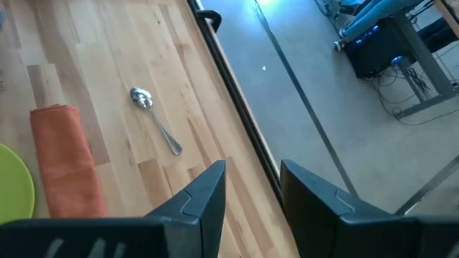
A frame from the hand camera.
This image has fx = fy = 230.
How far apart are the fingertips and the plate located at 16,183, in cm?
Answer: 44.5 centimetres
